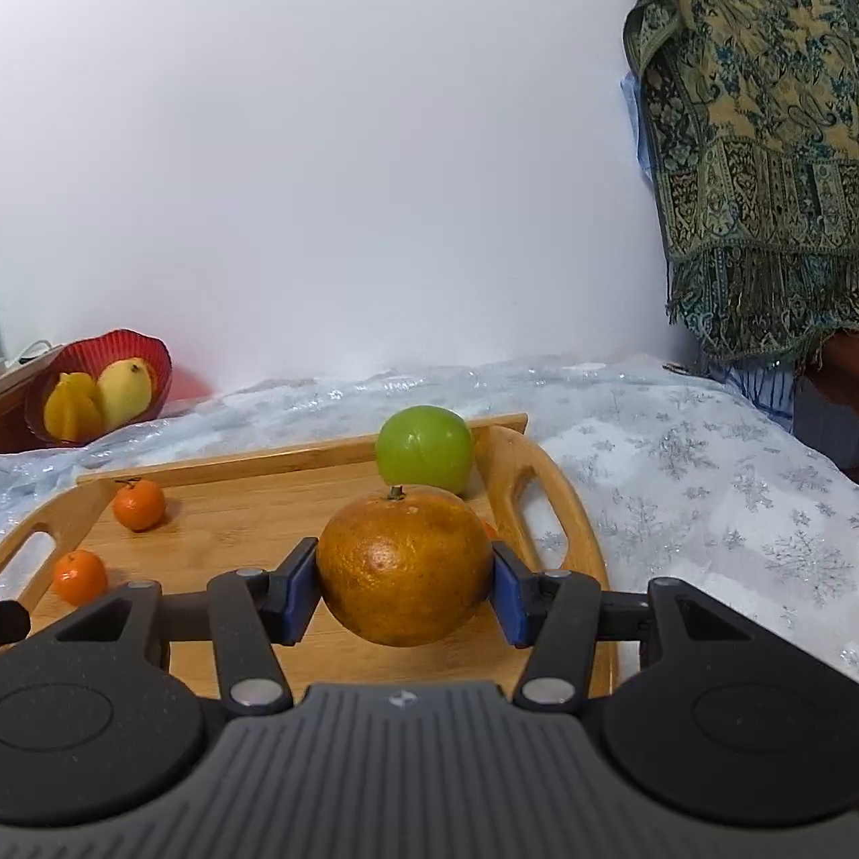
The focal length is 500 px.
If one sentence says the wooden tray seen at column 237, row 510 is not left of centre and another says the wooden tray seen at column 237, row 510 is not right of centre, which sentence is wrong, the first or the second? the first
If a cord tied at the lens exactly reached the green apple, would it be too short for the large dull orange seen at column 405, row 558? no
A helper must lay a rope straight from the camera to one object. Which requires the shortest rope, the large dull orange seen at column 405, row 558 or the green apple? the large dull orange
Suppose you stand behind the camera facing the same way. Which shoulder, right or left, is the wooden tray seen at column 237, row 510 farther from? right
